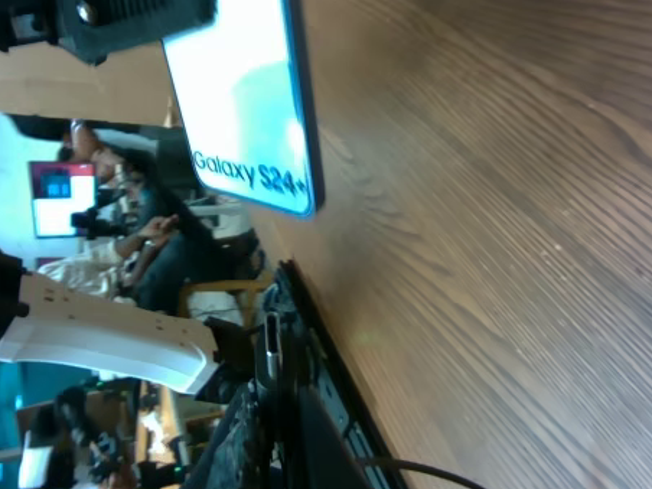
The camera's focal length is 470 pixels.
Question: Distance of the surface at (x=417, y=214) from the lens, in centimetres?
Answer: 42.3

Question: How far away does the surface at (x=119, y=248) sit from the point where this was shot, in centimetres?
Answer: 186.1

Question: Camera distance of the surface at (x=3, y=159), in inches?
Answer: 121.0

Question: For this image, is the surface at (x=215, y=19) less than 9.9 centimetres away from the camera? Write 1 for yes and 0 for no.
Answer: 0

